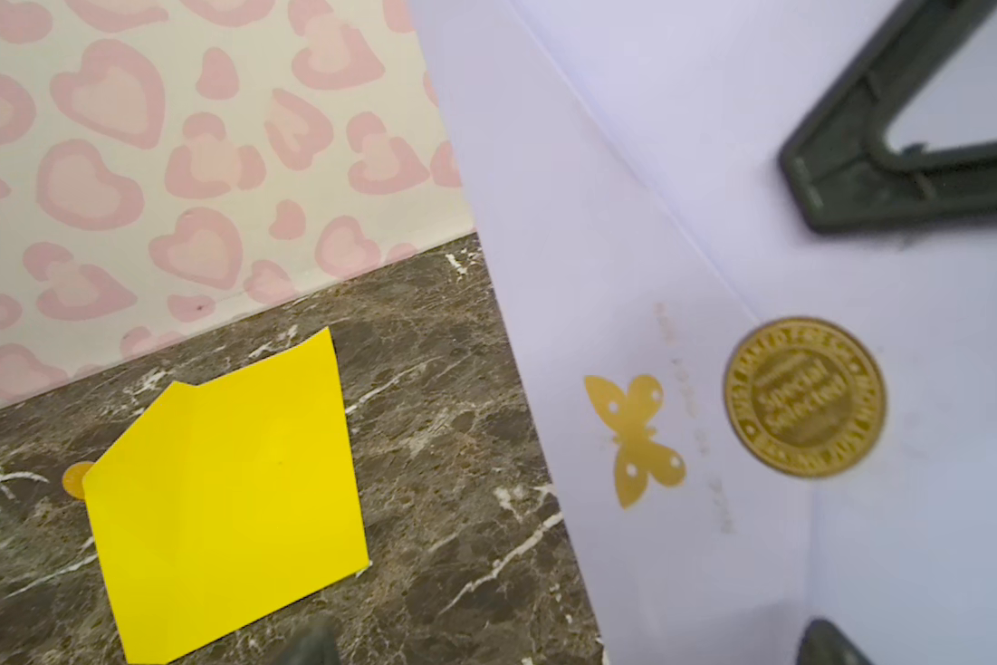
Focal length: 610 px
**Question:** If a depth cutoff kept only the closer of the gold seal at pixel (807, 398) and the yellow envelope, would the gold seal be cut out?
[A] no
[B] yes
**Answer:** A

**Question:** To bring the yellow envelope horizontally closer to the gold seal, is moving it rightward in the image the wrong way?
[A] yes
[B] no
**Answer:** B

**Question:** Should the photographer's focus distance for the gold seal be set farther or nearer compared with that for the yellow envelope?
[A] farther
[B] nearer
**Answer:** B

**Question:** As a shutter curtain closes across the frame starting from the left, which is hidden last, the yellow envelope or the gold seal?
[A] the gold seal
[B] the yellow envelope
**Answer:** A

